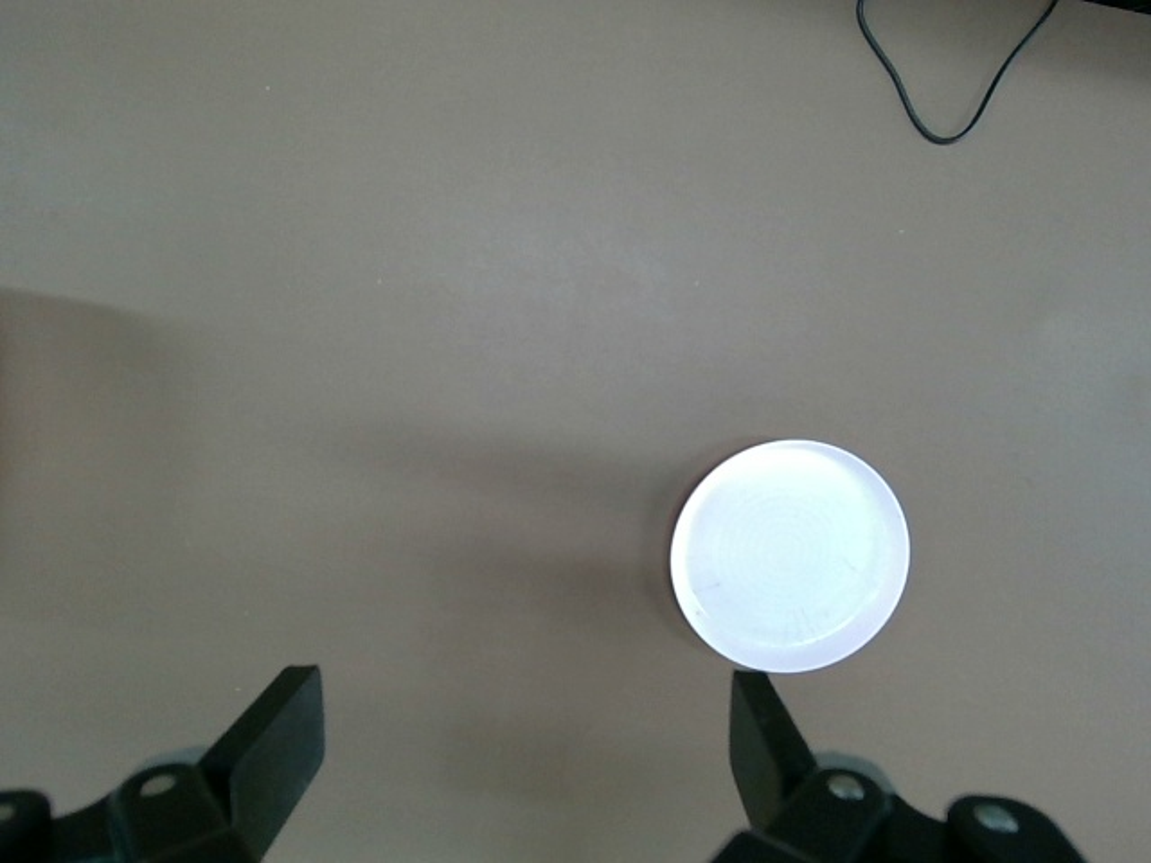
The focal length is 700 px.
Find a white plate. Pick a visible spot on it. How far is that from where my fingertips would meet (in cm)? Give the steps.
Where the fingertips would meet: pixel (534, 687), depth ≈ 16.4 cm
White plate: pixel (788, 543), depth ≈ 54.8 cm
Forward = object depth - fingertip depth = 54.8 - 16.4 = 38.4 cm
Right of the fingertips ≈ 17.5 cm
Down from the fingertips ≈ 2.7 cm
Total distance = √(forward² + right² + down²) = √(38.4² + 17.5² + 2.7²) = 42.3 cm
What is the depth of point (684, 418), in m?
0.543
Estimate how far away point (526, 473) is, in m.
0.546
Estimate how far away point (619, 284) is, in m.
0.532
